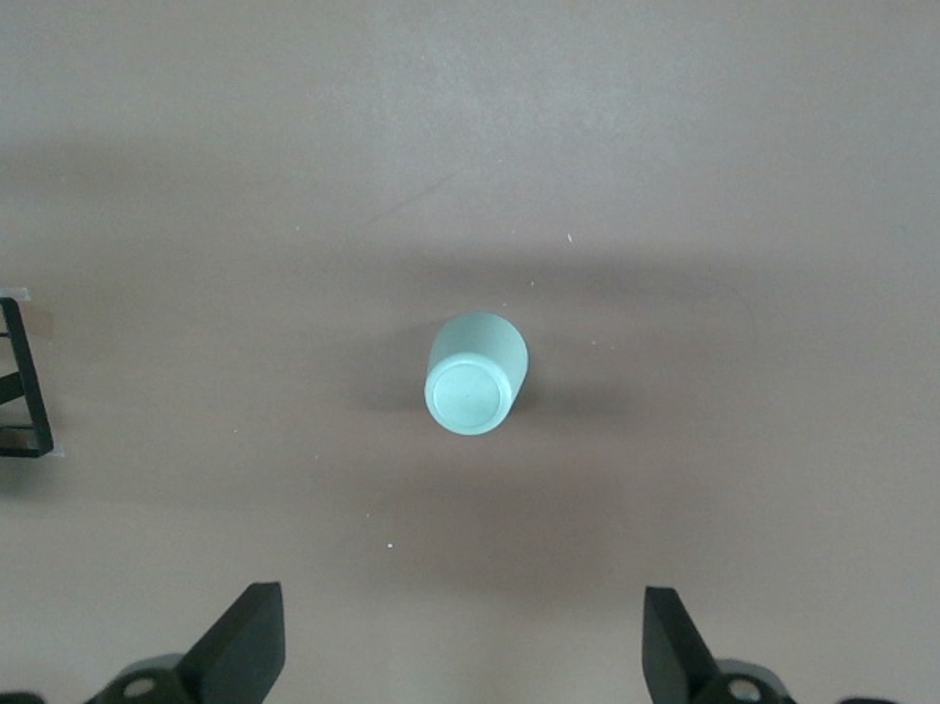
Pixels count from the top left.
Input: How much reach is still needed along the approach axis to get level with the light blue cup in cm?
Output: roughly 23.8 cm
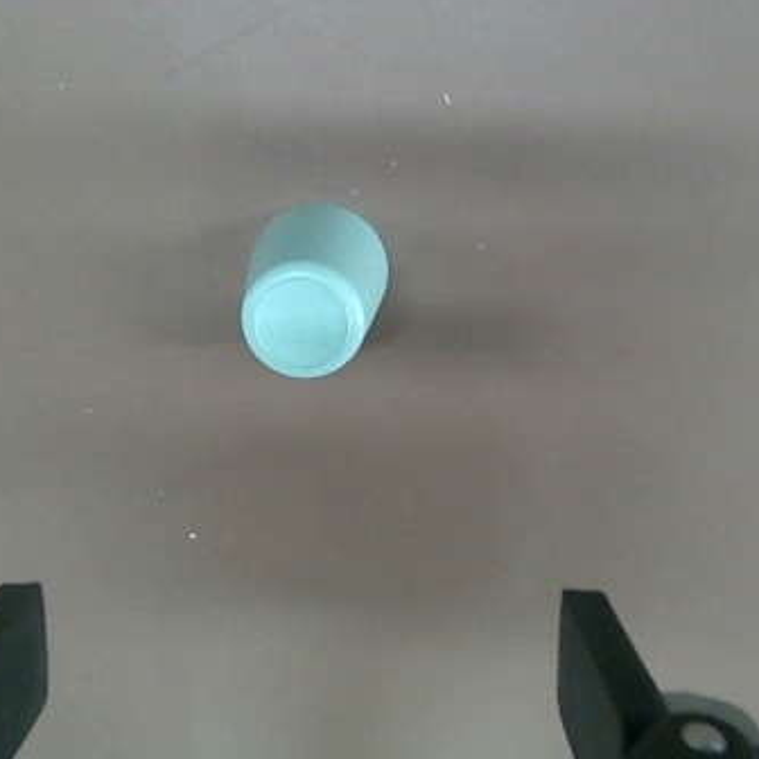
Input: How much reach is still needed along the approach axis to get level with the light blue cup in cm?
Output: roughly 23.6 cm
